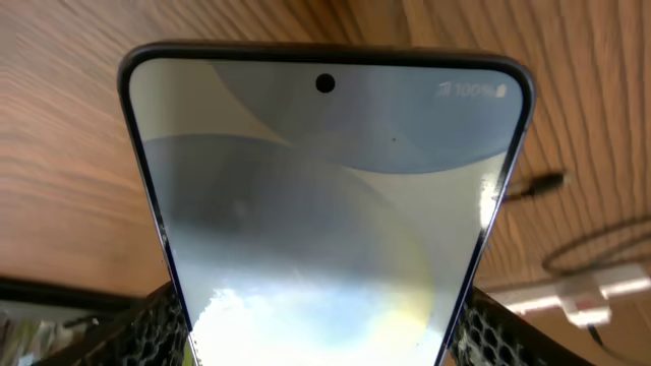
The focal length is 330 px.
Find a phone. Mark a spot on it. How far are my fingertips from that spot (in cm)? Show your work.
Where the fingertips would meet: pixel (323, 300), depth ≈ 9.5 cm
Phone: pixel (327, 154), depth ≈ 6.5 cm
Forward = object depth − fingertip depth = 6.5 − 9.5 = -3.0 cm
Right of the fingertips ≈ 0.1 cm
Down from the fingertips ≈ -4.0 cm
Total distance = √(forward² + right² + down²) = √((-3.0)² + 0.1² + (-4.0)²) = 5.0 cm
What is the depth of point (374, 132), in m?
0.06
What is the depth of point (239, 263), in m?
0.08
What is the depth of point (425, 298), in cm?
8.4
